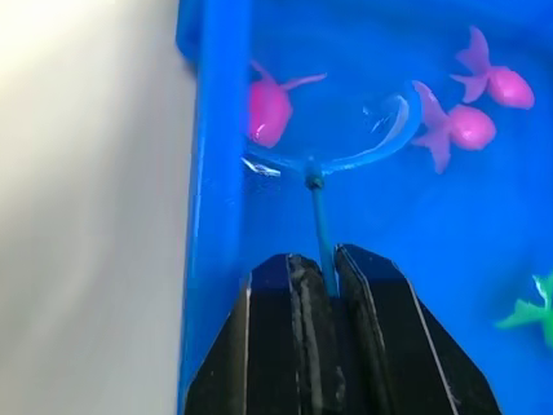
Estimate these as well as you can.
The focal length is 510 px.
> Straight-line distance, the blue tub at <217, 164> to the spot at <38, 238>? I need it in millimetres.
Around 80 mm, point to point.
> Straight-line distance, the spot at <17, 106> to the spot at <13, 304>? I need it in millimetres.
Around 65 mm, point to point.
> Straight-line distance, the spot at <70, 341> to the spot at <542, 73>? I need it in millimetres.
Around 223 mm, point to point.
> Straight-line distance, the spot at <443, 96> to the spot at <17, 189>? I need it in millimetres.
Around 160 mm, point to point.
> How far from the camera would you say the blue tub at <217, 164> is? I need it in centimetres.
Around 10.8 cm.
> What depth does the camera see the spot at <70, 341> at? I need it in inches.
That's 5.9 in.
